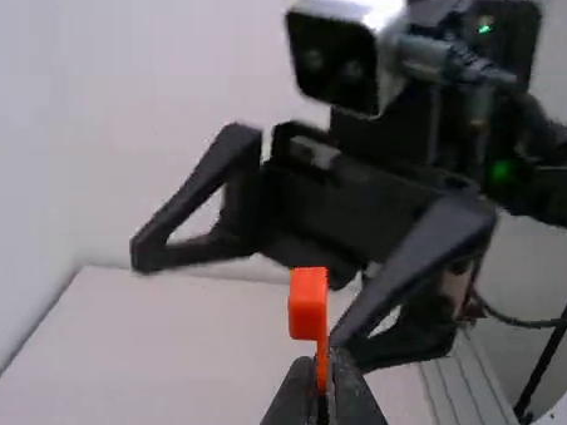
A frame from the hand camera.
Input: Let me check the distance from pixel (114, 18) to pixel (13, 133). Report lengths in millimetres. Number only.
Output: 252
Input: Kindly provide the distance between pixel (43, 388) and pixel (67, 4). Report lengths in millimetres. Number only.
Output: 616
Input: please estimate depth for pixel (67, 4)
Report lengths in millimetres. Number only.
Output: 833
